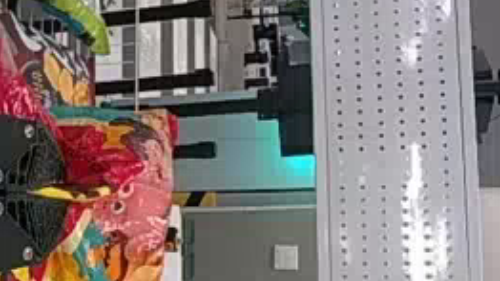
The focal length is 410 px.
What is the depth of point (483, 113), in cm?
129.4
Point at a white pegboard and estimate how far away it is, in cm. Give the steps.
Location: (392, 43)
Opposite edges: (317, 140), (474, 135)
Apparent span = √((474 - 317)² + (140 - 135)²) = 157 px
True span ≈ 18.9 cm
Depth = focal length × true span / apparent span = 410 × 18.9 / 157 = 49.4 cm
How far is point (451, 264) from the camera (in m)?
0.50
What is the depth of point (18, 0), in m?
0.42
